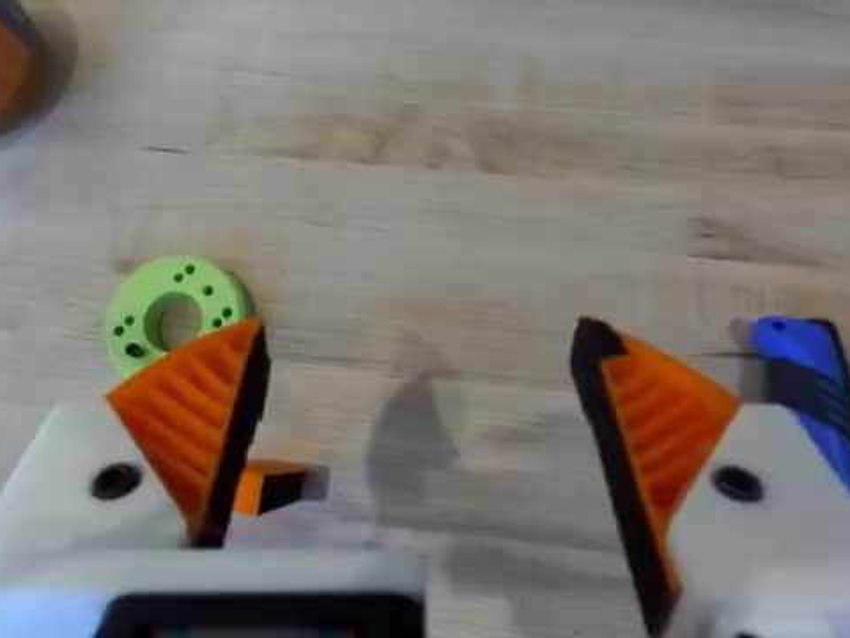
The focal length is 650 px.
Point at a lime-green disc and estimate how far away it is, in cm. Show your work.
Pixel: (181, 275)
Endpoints: (103, 336), (228, 274)
Apparent size = √((228 - 103)² + (336 - 274)²) = 140 px
Real size ≈ 8.7 cm
Depth = focal length × real size / apparent size = 650 × 8.7 / 140 = 40.4 cm
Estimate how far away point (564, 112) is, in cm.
42.8
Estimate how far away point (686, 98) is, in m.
0.423
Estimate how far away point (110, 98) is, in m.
0.459
